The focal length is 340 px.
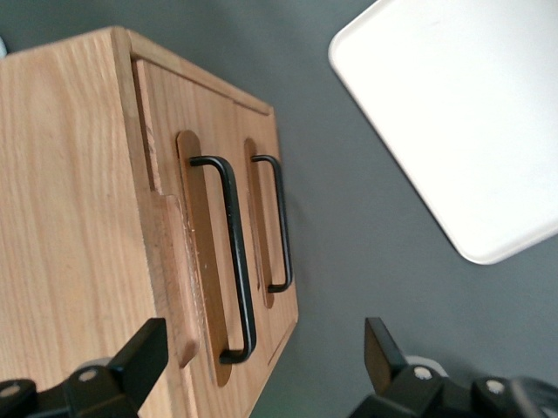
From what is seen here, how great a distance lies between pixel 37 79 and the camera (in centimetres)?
21.8

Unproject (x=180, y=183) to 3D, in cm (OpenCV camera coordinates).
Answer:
(-7.5, -1.9, 24.5)

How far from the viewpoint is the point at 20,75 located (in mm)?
222

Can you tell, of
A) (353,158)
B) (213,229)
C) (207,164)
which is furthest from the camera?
(353,158)

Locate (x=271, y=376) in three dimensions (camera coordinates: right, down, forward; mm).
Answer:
(-20, 299, 596)

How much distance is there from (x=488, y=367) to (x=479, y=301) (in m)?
0.102

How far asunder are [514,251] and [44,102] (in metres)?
0.547

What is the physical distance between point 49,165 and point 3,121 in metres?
0.049

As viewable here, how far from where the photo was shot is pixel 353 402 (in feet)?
1.831

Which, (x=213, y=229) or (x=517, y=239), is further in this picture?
(x=517, y=239)

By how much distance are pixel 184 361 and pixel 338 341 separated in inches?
14.78

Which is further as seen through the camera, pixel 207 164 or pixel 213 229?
pixel 213 229

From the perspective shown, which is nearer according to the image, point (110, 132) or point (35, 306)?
point (110, 132)

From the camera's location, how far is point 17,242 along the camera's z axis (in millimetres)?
244

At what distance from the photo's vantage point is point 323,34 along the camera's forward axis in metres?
0.485

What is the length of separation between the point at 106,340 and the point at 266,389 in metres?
0.450

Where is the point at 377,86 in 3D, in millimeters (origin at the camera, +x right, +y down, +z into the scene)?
(133, -174, 474)

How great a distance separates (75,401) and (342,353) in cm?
52.6

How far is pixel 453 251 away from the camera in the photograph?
0.481 meters

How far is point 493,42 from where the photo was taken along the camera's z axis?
0.430 meters

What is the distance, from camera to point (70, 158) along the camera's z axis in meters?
0.219

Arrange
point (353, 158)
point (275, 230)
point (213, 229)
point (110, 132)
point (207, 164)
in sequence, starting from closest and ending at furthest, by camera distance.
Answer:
point (110, 132), point (207, 164), point (213, 229), point (275, 230), point (353, 158)

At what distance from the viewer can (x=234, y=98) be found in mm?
378
